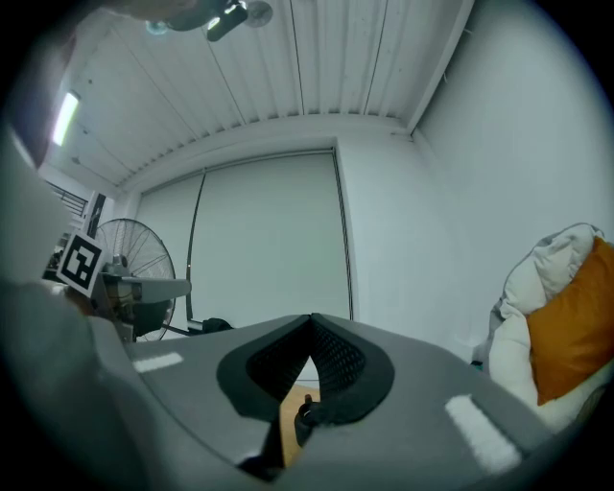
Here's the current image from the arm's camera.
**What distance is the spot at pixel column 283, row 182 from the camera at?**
153cm

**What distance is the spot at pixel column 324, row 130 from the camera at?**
142cm

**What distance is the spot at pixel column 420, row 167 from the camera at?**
122cm

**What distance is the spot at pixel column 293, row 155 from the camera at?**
161cm

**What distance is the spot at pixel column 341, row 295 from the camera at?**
121cm

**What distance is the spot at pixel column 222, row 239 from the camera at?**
144cm

